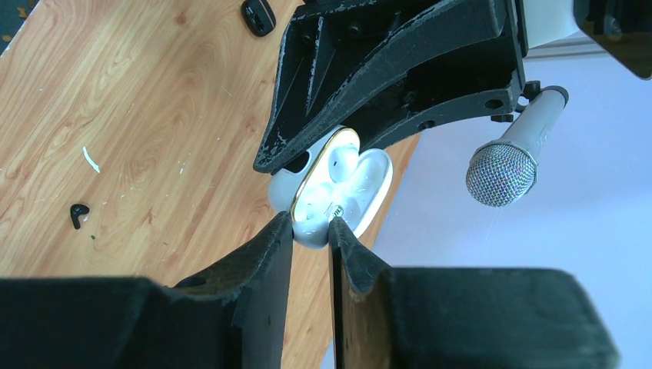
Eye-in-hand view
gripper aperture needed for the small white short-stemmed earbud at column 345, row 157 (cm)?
1.4 centimeters
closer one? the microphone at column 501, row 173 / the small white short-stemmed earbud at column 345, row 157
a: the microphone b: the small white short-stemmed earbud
b: the small white short-stemmed earbud
